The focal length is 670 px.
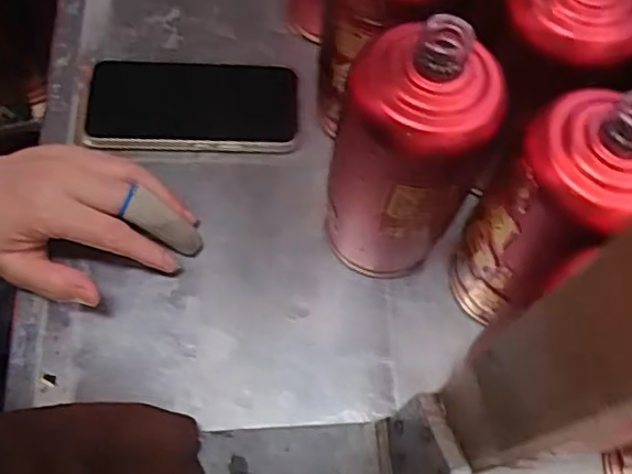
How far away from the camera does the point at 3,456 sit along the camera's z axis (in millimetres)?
344

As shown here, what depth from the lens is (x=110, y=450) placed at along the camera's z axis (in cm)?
36.1

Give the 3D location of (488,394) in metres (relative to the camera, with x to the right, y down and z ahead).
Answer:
(0.065, 0.059, 0.252)

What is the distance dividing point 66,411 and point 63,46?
283 millimetres

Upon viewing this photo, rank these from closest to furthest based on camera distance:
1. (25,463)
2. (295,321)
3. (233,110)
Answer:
(25,463) → (295,321) → (233,110)

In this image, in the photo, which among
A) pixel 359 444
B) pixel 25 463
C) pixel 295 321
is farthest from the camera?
pixel 295 321

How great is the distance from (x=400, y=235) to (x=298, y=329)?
0.10 meters

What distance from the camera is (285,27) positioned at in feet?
1.74

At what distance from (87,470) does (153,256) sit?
0.13 meters

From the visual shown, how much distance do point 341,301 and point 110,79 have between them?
23.7cm

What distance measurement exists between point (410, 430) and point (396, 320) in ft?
0.31

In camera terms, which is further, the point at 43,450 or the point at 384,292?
the point at 384,292

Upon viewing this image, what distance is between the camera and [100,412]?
0.37m

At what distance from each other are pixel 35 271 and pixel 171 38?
8.70 inches

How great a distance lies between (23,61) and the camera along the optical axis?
0.61 m

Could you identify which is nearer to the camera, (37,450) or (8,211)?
(37,450)

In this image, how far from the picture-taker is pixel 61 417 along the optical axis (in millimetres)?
361

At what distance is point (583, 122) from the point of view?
0.31 meters

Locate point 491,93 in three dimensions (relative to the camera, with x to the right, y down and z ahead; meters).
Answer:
(0.084, -0.069, 0.319)

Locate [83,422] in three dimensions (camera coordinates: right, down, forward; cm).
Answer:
(-12.7, 10.1, 36.3)

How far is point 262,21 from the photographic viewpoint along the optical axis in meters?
0.53

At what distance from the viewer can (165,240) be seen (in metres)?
0.43

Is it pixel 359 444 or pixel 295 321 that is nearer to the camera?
pixel 359 444
